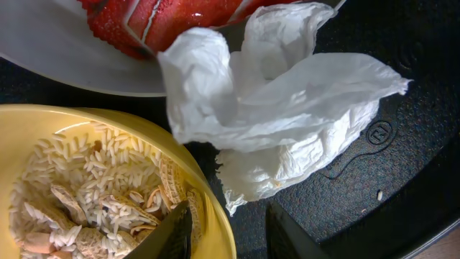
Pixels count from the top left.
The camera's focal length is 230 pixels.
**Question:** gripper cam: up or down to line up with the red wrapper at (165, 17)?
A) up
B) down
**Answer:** A)

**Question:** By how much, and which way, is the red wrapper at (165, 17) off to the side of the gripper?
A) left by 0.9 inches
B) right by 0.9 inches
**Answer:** A)

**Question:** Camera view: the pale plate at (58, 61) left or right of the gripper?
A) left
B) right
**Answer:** A)

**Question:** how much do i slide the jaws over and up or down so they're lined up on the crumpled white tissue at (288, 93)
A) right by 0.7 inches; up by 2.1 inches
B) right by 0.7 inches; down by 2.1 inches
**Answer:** A)

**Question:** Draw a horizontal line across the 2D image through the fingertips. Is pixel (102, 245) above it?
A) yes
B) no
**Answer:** B)

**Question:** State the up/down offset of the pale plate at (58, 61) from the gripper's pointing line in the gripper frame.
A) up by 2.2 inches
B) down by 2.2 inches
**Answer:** A)

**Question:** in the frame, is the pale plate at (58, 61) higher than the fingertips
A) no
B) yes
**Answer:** B)

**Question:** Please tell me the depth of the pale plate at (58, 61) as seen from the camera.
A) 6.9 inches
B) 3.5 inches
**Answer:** B)

